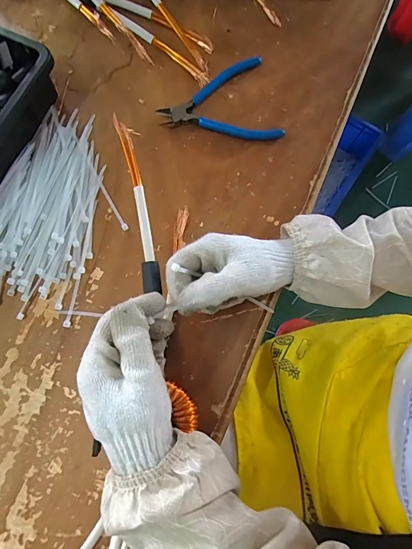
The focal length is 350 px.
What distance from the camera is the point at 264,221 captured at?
15.79 inches

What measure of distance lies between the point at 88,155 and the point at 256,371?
36.4 cm

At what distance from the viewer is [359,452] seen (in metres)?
0.394

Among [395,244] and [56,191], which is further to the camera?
[56,191]

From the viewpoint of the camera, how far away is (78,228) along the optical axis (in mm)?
390

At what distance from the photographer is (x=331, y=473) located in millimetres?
404

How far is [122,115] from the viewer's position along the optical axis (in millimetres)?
428

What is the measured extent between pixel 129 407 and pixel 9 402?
0.624 feet

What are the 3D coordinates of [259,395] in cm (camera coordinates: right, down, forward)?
(7.2, 16.4, 46.9)

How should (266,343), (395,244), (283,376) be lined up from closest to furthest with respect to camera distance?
(395,244) → (283,376) → (266,343)

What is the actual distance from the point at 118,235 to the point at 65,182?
9.0cm

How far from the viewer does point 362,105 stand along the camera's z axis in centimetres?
134.1

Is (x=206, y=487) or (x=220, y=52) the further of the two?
(x=220, y=52)

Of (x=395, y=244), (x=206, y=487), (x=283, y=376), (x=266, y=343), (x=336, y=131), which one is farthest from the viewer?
(x=266, y=343)

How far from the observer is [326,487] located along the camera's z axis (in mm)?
401

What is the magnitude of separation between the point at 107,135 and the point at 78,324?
0.229 meters

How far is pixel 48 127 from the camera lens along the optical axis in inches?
16.26

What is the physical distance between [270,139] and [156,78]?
6.54 inches

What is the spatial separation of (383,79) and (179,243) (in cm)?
131.5

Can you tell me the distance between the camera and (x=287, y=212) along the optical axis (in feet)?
1.312

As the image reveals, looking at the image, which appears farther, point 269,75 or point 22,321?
point 269,75

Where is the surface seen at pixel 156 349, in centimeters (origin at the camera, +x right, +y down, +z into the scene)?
(-4.2, 6.4, 29.4)

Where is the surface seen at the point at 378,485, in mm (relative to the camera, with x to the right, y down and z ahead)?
(188, 230, 376)
